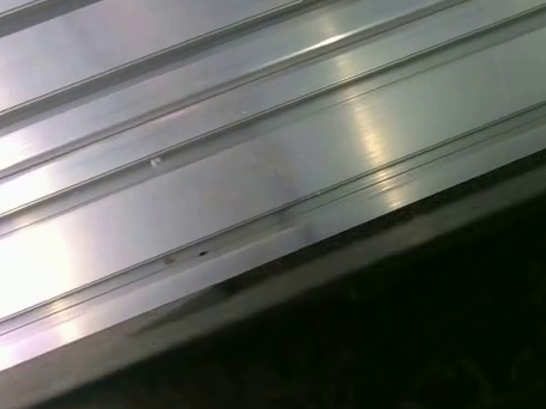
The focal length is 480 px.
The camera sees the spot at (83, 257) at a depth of 19.6cm.
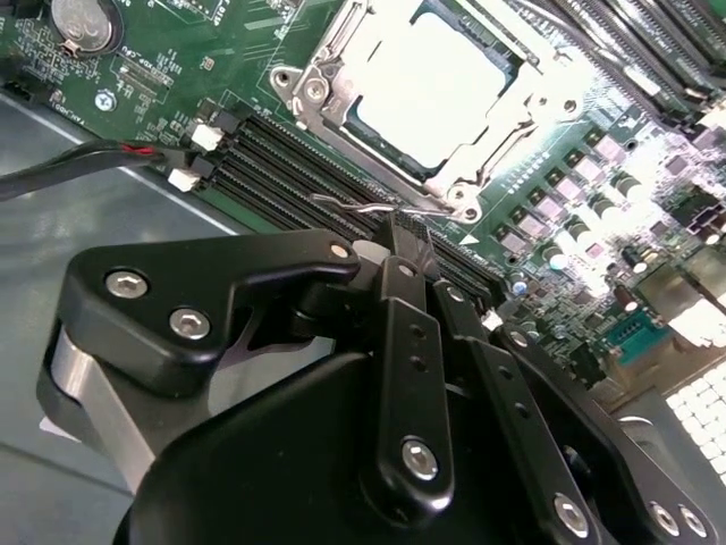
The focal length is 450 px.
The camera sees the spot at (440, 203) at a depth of 18.9cm.
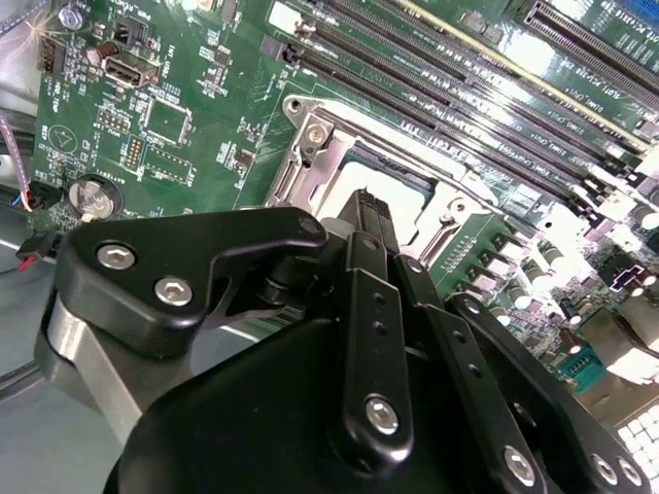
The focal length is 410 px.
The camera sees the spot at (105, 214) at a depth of 18.7cm.
